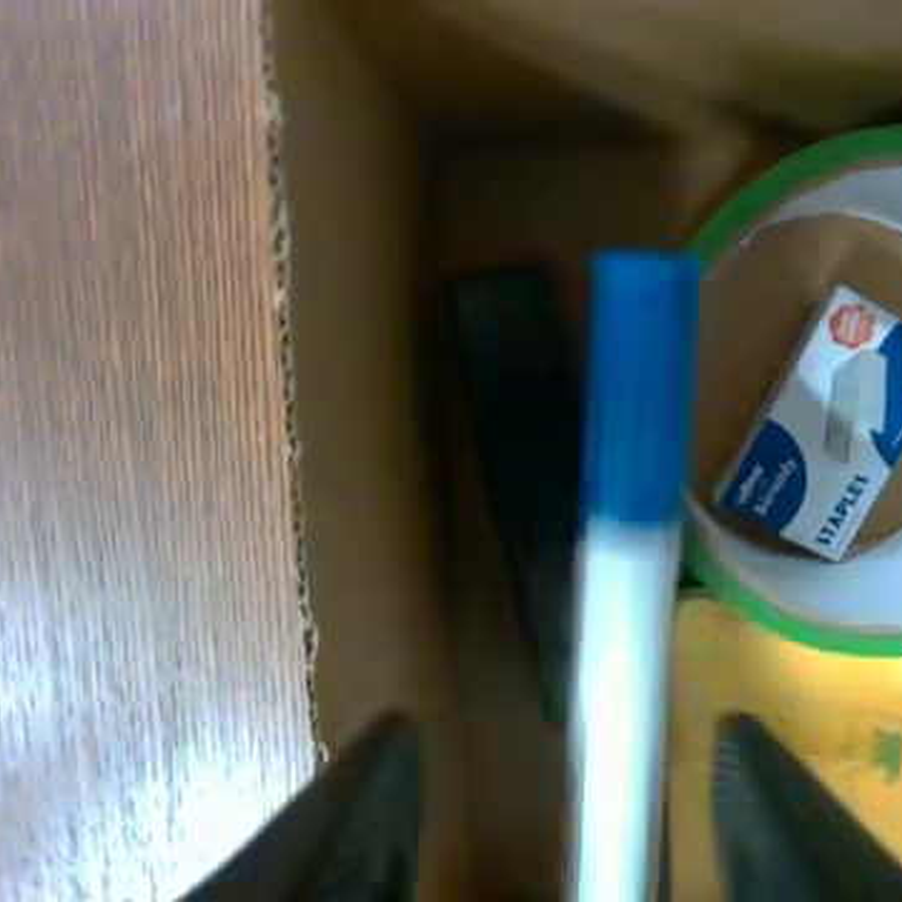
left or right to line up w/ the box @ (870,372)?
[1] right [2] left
[1]
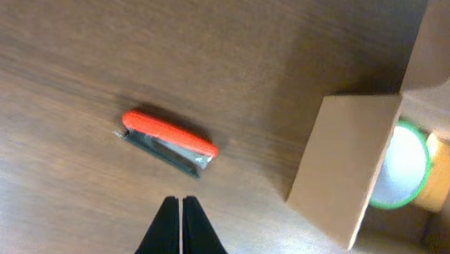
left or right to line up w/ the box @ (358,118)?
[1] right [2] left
[1]
